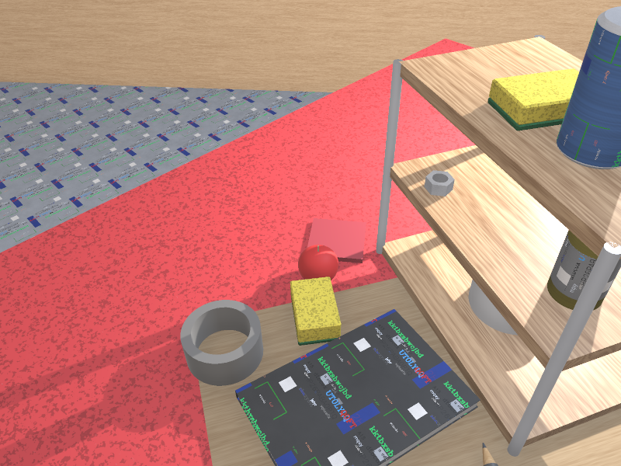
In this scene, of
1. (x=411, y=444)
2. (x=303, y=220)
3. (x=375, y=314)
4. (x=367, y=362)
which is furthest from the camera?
(x=303, y=220)

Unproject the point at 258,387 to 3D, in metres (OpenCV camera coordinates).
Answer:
(-0.064, 0.191, 0.661)

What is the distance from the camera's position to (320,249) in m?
0.787

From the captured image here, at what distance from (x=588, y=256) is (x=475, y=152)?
11.80 inches

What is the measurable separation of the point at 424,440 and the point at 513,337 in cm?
19.3

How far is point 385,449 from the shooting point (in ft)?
1.968

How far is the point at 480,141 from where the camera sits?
0.532m

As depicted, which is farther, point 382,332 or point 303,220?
point 303,220

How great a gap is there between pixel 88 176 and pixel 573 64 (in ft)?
7.751

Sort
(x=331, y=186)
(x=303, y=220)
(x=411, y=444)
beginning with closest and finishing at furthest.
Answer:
(x=411, y=444)
(x=303, y=220)
(x=331, y=186)

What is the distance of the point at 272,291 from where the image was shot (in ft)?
2.632

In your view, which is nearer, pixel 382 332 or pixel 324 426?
pixel 324 426

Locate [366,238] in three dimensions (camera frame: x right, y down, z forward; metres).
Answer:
(0.093, 0.008, 0.888)

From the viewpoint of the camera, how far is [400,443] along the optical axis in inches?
23.82

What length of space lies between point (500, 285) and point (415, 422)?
188mm

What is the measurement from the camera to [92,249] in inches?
34.52

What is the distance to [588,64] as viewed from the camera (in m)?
0.441

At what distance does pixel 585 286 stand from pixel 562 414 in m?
0.270

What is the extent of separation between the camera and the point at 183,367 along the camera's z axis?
70.4 centimetres

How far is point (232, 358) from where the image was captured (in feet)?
2.152

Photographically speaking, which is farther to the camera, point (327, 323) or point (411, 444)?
point (327, 323)

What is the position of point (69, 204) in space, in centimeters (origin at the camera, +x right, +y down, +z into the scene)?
(-107.9, -12.7, 240.3)

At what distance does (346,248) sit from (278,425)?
0.320 m
